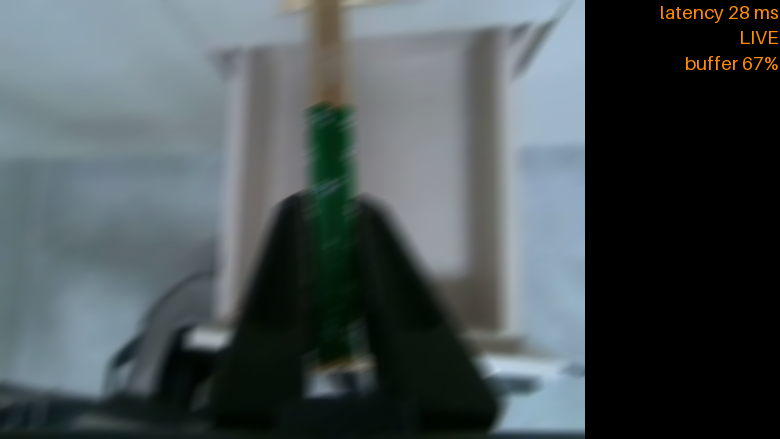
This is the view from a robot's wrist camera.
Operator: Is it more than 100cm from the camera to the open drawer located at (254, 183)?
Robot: Nope.
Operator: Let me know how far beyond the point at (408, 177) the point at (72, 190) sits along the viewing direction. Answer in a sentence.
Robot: The distance from the camera to the point at (72, 190) exceeds that to the point at (408, 177) by 55.5cm.
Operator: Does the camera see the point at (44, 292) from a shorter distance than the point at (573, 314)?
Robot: Nope.
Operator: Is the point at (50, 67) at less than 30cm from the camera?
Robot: Nope.
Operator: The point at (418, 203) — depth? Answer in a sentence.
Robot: The distance from the camera to the point at (418, 203) is 60.6cm.
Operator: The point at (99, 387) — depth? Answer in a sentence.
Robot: In camera coordinates, the point at (99, 387) has a depth of 115.1cm.
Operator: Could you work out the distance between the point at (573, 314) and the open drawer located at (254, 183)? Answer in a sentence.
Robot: distance from the point at (573, 314) to the open drawer located at (254, 183) is roughly 78.5cm
